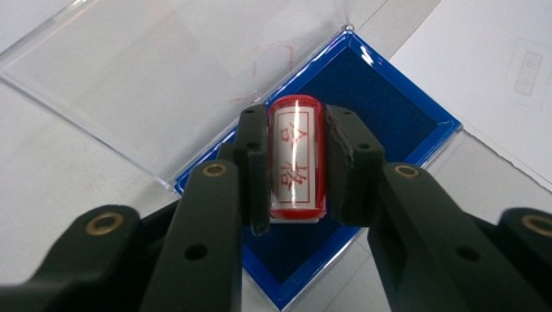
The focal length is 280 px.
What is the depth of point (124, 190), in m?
0.163
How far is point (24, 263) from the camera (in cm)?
15.5
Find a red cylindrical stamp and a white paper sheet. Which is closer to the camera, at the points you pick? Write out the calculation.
Red cylindrical stamp: at (296, 113), depth ≈ 10.8 cm
White paper sheet: at (474, 56), depth ≈ 17.3 cm
Compare the depths: 10.8 < 17.3
Closer: red cylindrical stamp
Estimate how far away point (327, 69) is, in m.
0.159
